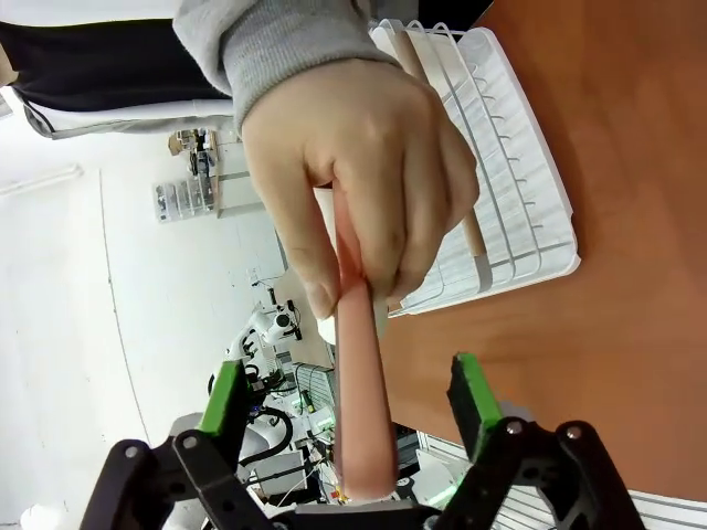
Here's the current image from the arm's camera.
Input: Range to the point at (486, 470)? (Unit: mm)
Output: 85 mm.
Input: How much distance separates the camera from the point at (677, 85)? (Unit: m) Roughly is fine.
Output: 0.23 m.
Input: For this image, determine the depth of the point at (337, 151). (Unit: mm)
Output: 172 mm.
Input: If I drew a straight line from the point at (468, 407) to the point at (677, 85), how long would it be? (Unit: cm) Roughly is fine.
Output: 33 cm.
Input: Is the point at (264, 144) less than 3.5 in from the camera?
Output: No.
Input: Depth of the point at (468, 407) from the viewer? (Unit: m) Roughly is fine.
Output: 0.12 m.
